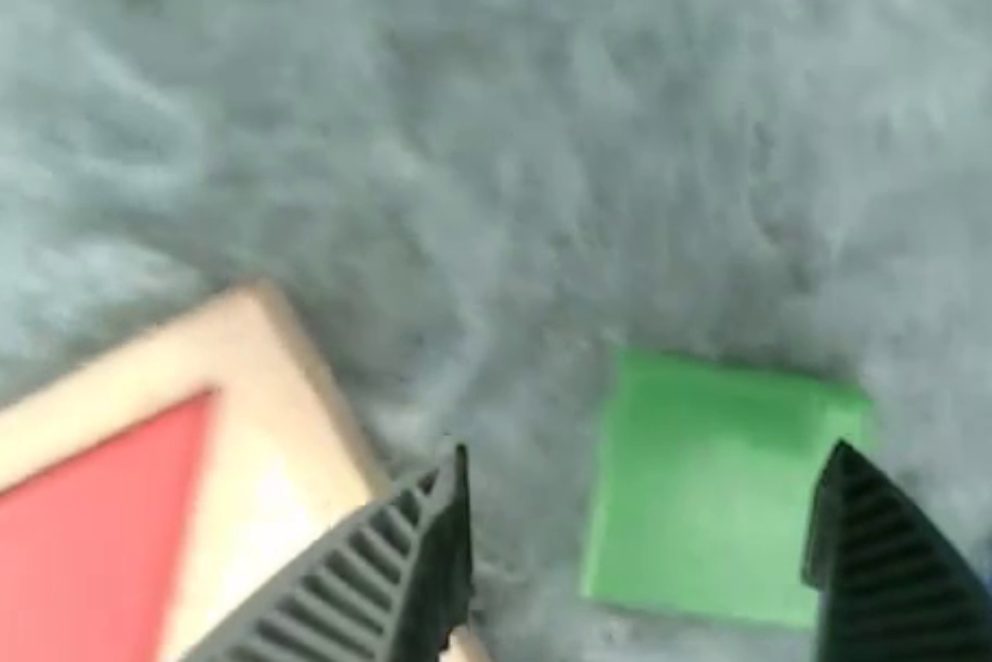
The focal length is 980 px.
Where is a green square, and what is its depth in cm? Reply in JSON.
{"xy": [712, 451], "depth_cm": 13.6}
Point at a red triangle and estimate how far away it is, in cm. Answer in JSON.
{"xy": [20, 610], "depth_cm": 14.4}
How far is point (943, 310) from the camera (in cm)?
13.5
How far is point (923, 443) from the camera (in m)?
0.14
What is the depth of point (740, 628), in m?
0.15
